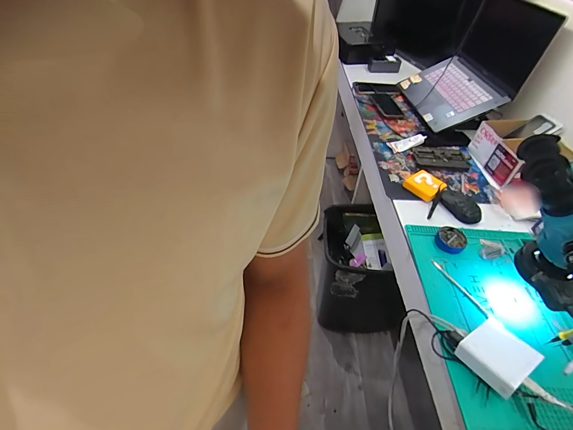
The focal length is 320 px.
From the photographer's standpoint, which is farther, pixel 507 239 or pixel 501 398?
pixel 507 239

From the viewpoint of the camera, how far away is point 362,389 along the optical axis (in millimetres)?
1181

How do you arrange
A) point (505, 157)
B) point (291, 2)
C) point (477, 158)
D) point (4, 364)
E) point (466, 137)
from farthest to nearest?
1. point (466, 137)
2. point (477, 158)
3. point (505, 157)
4. point (291, 2)
5. point (4, 364)

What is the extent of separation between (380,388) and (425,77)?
3.699 feet

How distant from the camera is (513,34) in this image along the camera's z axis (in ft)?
2.731

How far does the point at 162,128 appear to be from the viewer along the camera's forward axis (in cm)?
14.8

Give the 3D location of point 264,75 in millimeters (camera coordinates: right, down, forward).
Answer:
(-12, -79, 180)

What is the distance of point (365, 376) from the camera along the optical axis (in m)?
1.217

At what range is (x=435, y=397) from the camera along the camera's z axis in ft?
1.897

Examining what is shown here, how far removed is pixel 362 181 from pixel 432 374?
0.648 metres

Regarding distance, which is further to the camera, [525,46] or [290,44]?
[525,46]

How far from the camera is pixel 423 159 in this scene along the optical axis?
0.848 metres

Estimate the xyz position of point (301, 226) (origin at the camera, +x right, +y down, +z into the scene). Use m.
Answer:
(0.014, 0.011, 0.302)

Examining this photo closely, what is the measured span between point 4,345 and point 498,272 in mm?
743

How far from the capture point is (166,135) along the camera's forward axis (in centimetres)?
15.0

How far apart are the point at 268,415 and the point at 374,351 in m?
1.116

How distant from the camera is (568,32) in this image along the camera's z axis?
666mm

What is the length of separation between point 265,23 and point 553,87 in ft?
2.884

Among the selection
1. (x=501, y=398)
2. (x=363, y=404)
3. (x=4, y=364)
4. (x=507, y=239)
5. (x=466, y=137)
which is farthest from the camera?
(x=363, y=404)

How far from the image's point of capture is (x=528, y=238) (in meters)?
0.663

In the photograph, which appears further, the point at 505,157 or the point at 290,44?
the point at 505,157

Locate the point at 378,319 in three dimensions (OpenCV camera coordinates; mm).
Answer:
(399, 456, 1375)

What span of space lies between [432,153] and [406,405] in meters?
0.890
